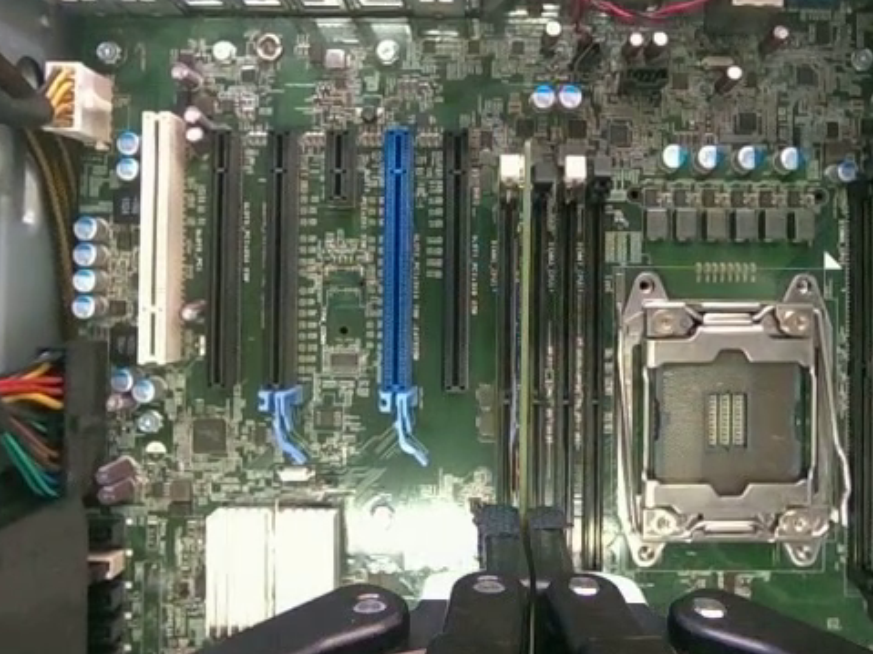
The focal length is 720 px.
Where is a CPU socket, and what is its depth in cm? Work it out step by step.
Pixel: (731, 454)
Edge pixels: (731, 539), (734, 300)
Span in pixels = √((734 − 731)² + (539 − 300)²) = 239 px
Physical span ≈ 8.3 cm
Distance from the camera = focal length × physical span / span in pixels = 720 × 8.3 / 239 = 25.0 cm
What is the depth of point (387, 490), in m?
0.254
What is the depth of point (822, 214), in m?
0.257
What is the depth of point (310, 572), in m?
0.244
